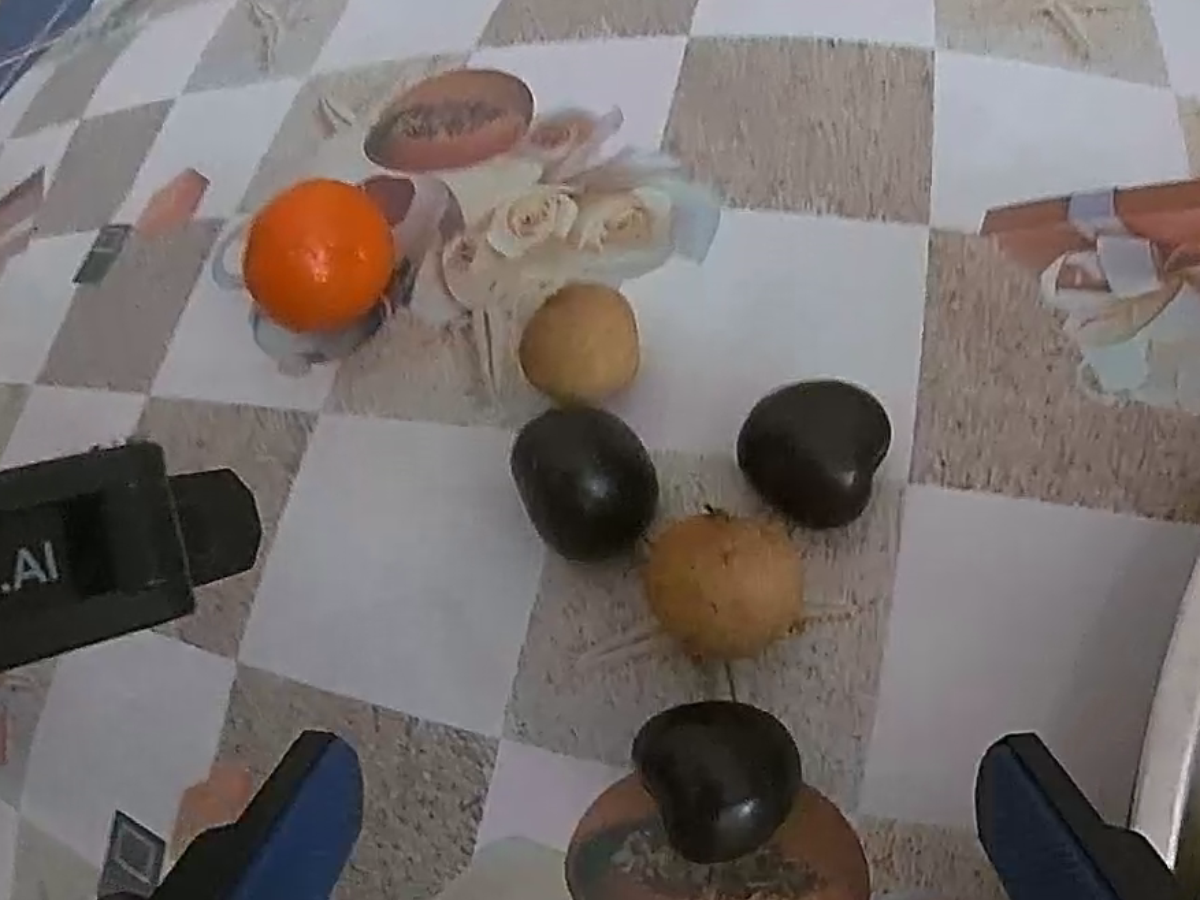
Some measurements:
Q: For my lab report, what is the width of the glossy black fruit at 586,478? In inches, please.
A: 0.9 inches.
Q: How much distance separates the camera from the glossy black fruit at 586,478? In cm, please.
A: 14.2 centimetres.
